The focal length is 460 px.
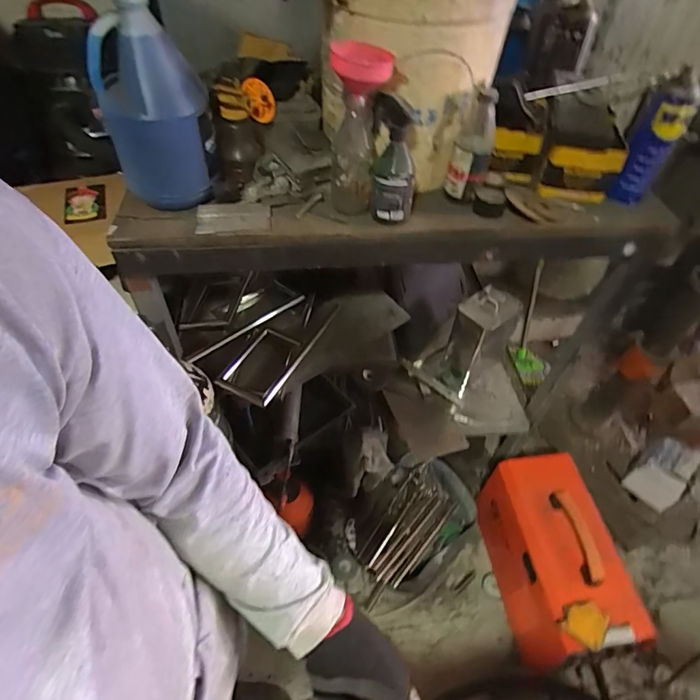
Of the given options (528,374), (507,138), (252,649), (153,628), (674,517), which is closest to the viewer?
(153,628)

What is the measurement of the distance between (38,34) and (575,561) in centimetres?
172.1

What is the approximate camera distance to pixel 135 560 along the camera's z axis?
0.356m

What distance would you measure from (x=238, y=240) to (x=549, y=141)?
53.5 cm

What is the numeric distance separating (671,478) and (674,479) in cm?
1.0

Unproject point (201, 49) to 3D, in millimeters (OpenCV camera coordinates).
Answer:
(-268, -545, 833)

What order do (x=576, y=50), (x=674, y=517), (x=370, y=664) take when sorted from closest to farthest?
(x=370, y=664) → (x=576, y=50) → (x=674, y=517)

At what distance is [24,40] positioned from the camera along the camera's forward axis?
105.7cm

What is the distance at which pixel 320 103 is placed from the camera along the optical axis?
2.586 ft

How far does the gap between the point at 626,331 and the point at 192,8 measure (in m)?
1.353

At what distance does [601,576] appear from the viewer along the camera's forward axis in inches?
40.51

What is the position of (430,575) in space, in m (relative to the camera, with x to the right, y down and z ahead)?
(0.220, 0.615, 1.252)

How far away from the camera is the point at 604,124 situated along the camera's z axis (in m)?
0.798

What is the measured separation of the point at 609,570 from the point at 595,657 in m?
0.213

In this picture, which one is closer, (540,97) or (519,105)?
(519,105)

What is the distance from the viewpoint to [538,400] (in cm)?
120.7

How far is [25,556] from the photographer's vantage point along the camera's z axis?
0.238 m

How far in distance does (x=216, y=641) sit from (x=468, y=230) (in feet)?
2.108

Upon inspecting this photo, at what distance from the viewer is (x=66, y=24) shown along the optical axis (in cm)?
107.1

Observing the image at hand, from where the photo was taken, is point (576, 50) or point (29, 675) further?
point (576, 50)

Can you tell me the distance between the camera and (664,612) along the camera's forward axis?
1.391 metres

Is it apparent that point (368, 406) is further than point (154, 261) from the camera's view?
Yes

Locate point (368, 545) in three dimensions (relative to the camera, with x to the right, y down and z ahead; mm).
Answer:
(51, 530, 1247)
